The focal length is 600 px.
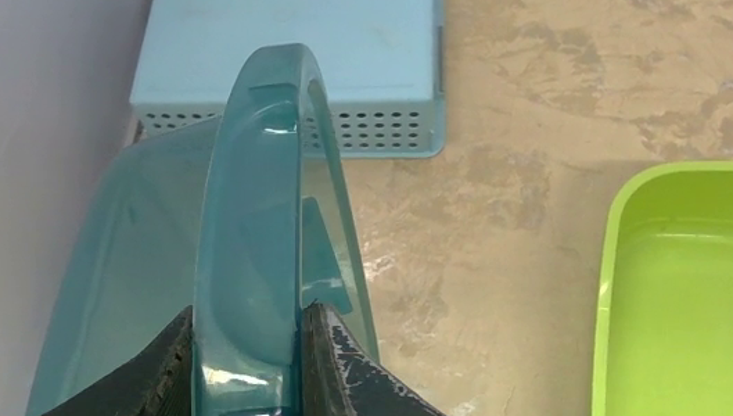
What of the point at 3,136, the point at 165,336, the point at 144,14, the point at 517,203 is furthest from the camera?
the point at 144,14

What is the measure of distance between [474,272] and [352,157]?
15.5 centimetres

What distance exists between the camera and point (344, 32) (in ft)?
1.727

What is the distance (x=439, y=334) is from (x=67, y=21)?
438 millimetres

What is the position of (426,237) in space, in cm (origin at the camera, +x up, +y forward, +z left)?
(-2.6, 53.5, -5.0)

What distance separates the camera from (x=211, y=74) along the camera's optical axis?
1.694 feet

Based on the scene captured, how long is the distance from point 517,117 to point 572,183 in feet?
0.267

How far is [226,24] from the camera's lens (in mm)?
538

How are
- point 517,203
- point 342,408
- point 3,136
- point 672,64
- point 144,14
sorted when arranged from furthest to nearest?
point 144,14, point 672,64, point 517,203, point 3,136, point 342,408

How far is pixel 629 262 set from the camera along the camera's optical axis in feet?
1.697

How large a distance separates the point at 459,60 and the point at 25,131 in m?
0.412

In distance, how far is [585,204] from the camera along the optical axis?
0.541 metres

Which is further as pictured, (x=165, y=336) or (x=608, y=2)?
(x=608, y=2)

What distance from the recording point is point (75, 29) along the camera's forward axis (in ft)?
1.768

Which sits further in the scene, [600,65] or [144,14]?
[144,14]

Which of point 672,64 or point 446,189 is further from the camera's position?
point 672,64

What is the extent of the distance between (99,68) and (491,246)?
42.2 cm

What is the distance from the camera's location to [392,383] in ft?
0.307

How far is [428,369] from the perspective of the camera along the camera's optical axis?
48.8 centimetres

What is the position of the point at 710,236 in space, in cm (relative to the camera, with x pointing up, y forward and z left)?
(-2.4, 52.4, -28.0)

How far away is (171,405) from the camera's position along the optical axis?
0.292 ft

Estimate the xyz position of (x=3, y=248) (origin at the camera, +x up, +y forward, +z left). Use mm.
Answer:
(-33, 449, 294)

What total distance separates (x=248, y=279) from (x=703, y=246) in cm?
49.7
